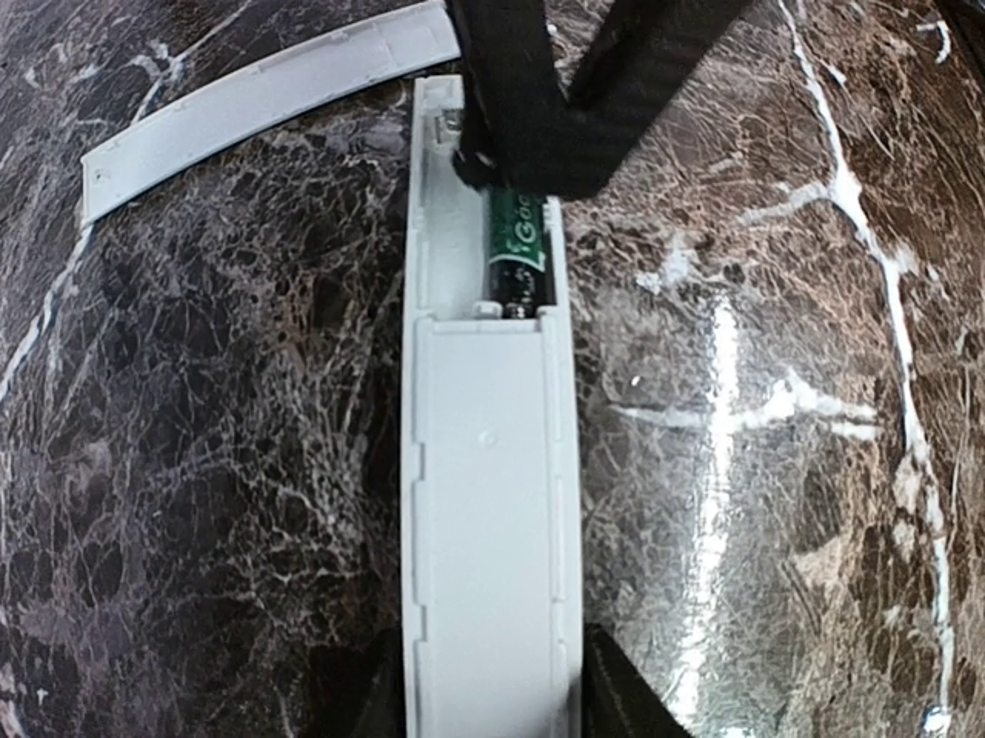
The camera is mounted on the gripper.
<question>the fingertips are the origin. camera axes are x right, y down, z forward. where is the battery, in inches?</question>
<answer>(0.2, -3.0, 0.1)</answer>
<question>Locate the thin white cover strip relative to the gripper fingertips. Express the answer as x, y, z in inches on the camera axes x right, y down, z forward.</question>
<answer>(-1.0, -5.9, 1.6)</answer>
